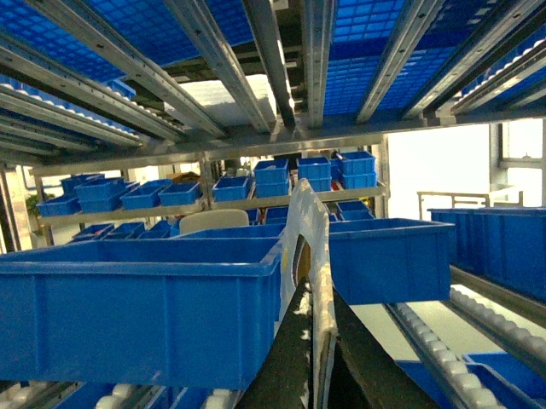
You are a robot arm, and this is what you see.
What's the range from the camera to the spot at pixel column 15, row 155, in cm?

111.4 centimeters

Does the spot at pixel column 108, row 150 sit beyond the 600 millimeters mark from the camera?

Yes

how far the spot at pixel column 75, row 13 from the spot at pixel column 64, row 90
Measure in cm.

27.4 centimeters

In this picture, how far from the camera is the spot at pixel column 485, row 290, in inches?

31.9 inches

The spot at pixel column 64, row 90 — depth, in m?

0.661 meters

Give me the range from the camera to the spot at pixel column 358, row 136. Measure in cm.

110.8 centimeters

